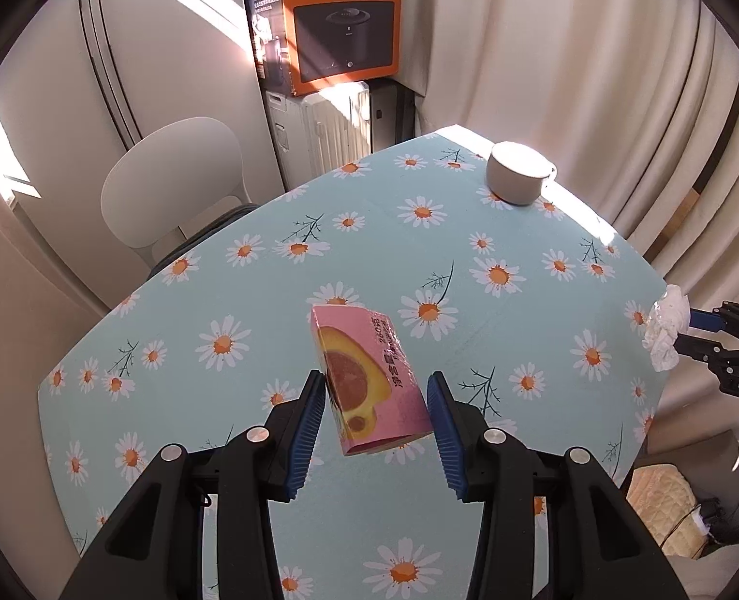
The 3D distance between point (x=309, y=191) and point (x=480, y=97) comes to 72.3 centimetres.
From the lens, point (x=480, y=97) is about 73.7 centimetres away.
The depth of point (x=157, y=300) is 32.9 centimetres.
Point (x=309, y=191) is at a depth of 42.7 centimetres.
Point (x=405, y=322) lies at a distance from point (x=325, y=387) of about 19.9 centimetres.
The camera depth at point (x=405, y=322) is 30.6 centimetres.
The camera sees point (x=475, y=448) at a depth of 7.1 centimetres.
